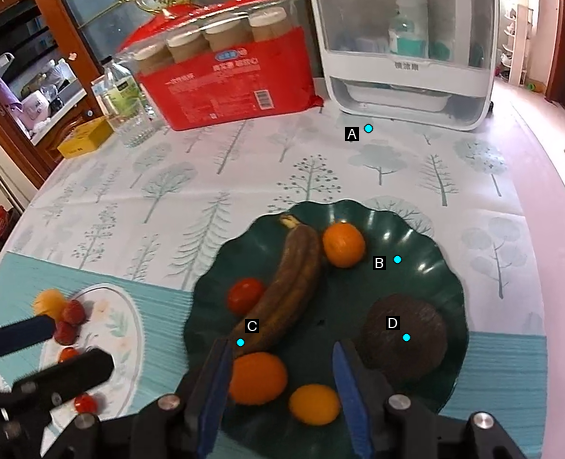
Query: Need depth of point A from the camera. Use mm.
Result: Around 408 millimeters
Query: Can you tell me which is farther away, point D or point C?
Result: Point C
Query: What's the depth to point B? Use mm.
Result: Around 249 millimeters
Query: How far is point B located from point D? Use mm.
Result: Around 94 millimeters
